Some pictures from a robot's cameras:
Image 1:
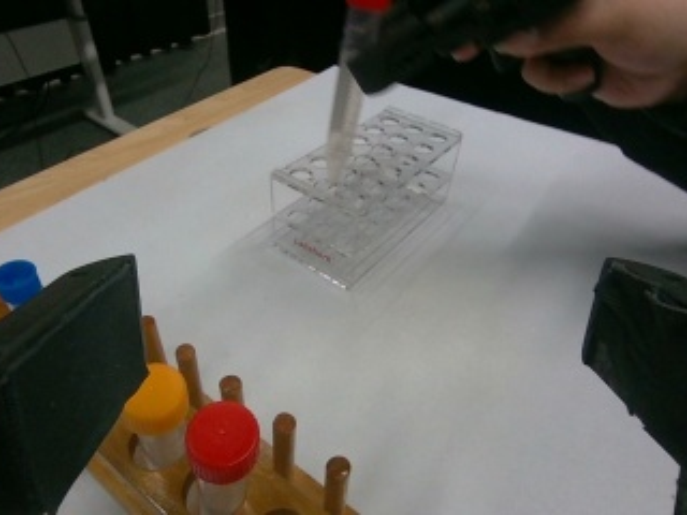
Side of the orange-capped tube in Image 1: left.
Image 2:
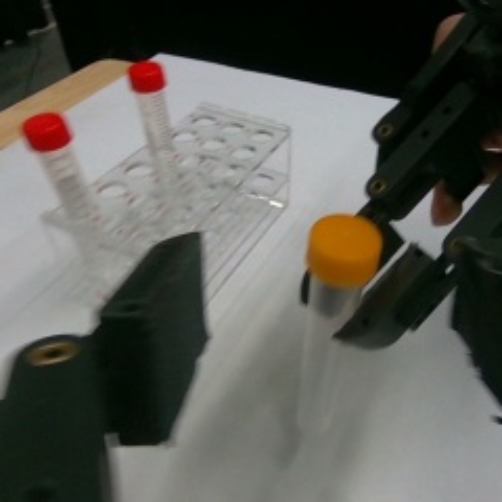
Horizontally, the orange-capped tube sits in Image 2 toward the right.
